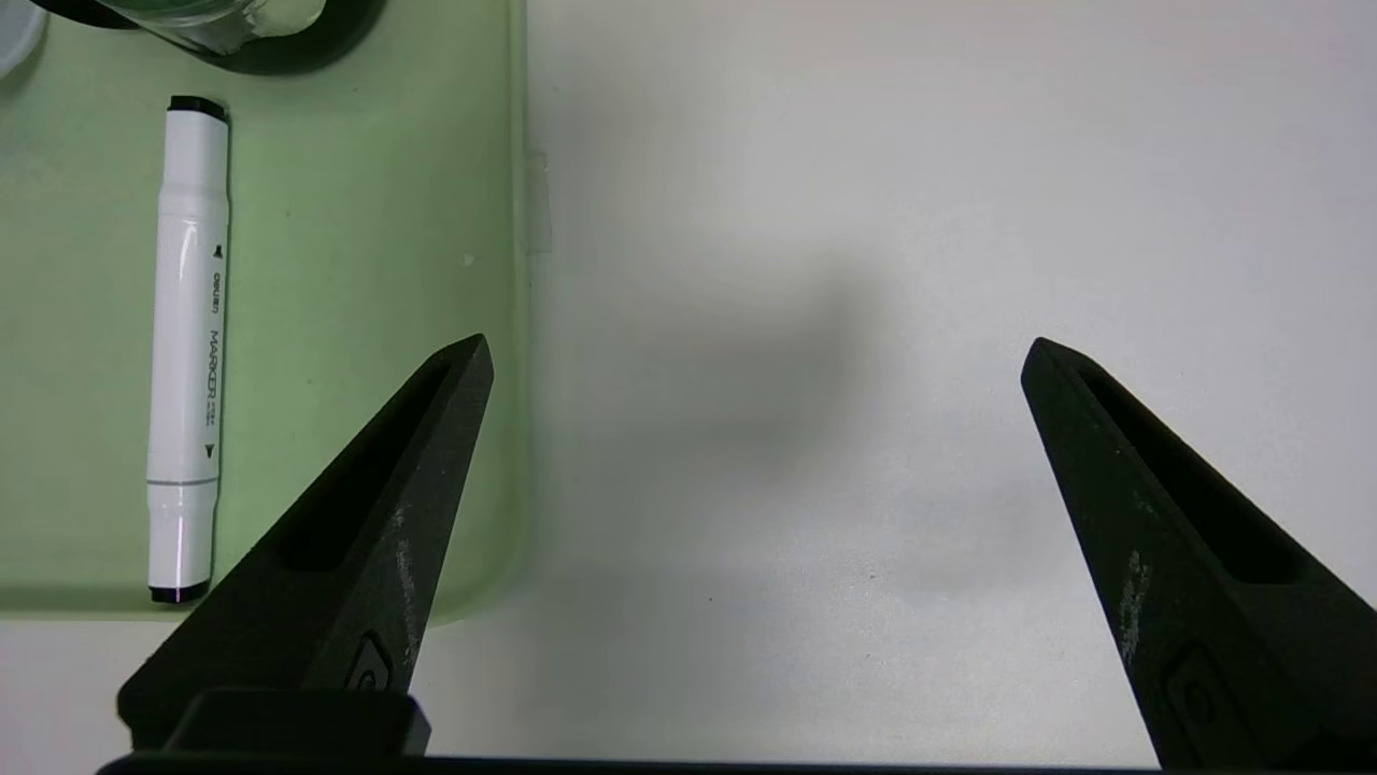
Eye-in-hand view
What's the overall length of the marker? 151 mm
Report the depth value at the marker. 207 mm
